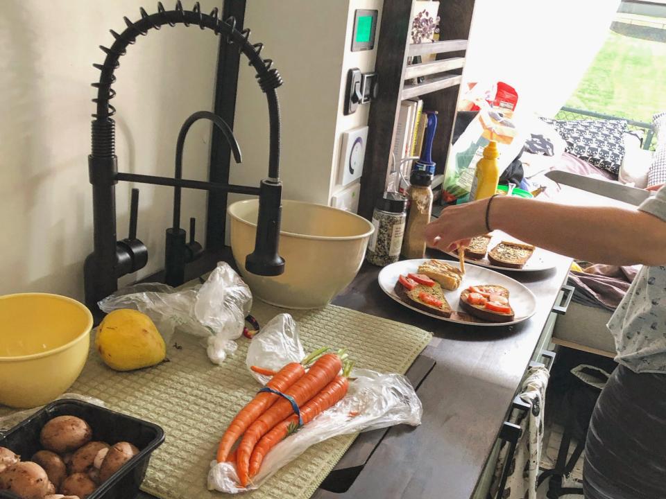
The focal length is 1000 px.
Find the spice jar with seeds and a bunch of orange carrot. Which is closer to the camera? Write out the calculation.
Spice jar with seeds: at (417, 214), depth ≈ 171.4 cm
Bunch of orange carrot: at (281, 408), depth ≈ 117.0 cm
Comparison: 117.0 < 171.4
Answer: bunch of orange carrot
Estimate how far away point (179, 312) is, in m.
1.327
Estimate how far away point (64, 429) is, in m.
1.048
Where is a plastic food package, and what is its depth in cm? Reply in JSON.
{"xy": [333, 422], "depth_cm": 117.3}
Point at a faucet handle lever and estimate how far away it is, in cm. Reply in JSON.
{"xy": [130, 244], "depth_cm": 137.3}
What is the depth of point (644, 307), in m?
1.393
